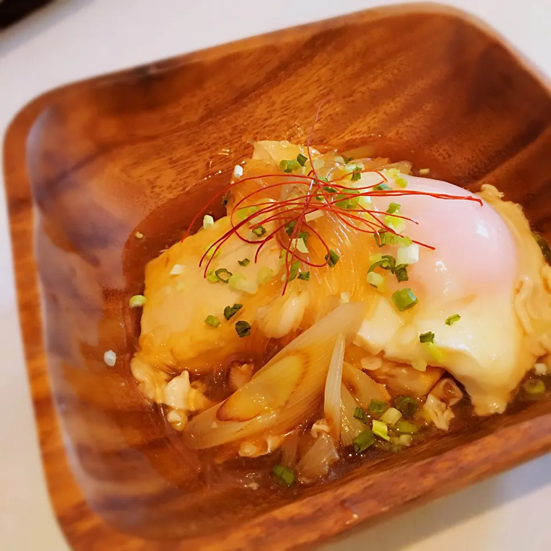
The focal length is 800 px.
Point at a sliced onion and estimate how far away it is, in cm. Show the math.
Location: (279, 387)
Endpoints: (193, 447), (363, 315)
Span in the image = sqrt((363 - 193)**2 + (447 - 315)**2) = 215 px
True span ~ 5.6 cm
Distance from the camera = focal length * true span / span in the image = 800 * 5.6 / 215 = 20.8 cm
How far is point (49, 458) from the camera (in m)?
0.175
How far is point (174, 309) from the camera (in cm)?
22.4
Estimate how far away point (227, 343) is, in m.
0.221
